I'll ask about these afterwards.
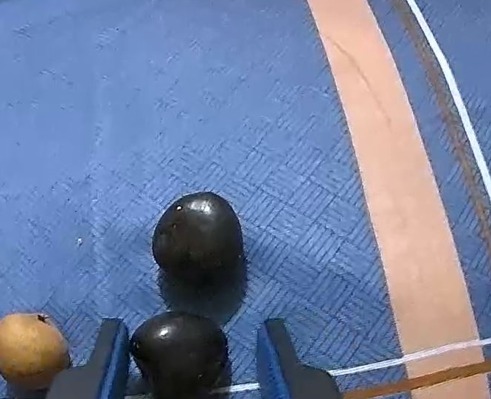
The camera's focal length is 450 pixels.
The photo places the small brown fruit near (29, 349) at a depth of five inches.
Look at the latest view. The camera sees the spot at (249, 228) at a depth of six inches.
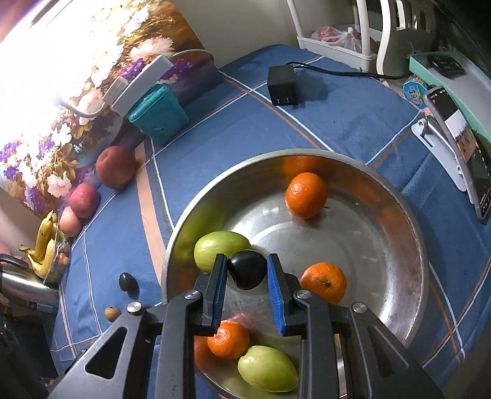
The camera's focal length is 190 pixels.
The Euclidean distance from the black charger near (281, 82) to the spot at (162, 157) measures eight inches.
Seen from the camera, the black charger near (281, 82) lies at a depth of eight inches.
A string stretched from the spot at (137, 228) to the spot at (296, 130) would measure ten inches.
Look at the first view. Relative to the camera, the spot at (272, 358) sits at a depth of four inches.
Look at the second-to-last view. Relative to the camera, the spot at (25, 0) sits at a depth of nine inches.
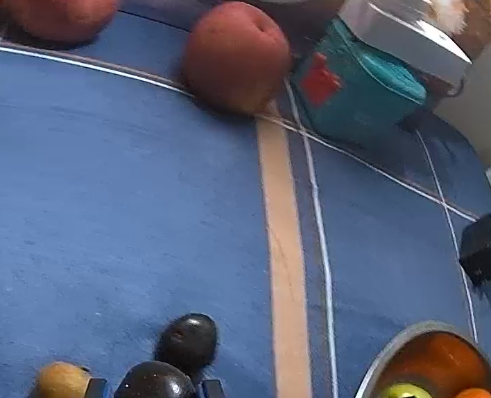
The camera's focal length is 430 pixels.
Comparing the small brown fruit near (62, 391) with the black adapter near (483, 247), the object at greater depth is the black adapter.
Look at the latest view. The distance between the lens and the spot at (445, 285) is fourteen inches.
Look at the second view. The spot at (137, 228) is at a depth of nine inches.
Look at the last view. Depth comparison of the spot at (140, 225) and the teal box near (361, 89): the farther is the teal box near (361, 89).
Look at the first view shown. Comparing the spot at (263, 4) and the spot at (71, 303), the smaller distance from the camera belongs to the spot at (71, 303).
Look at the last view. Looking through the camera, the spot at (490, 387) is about eleven inches away.
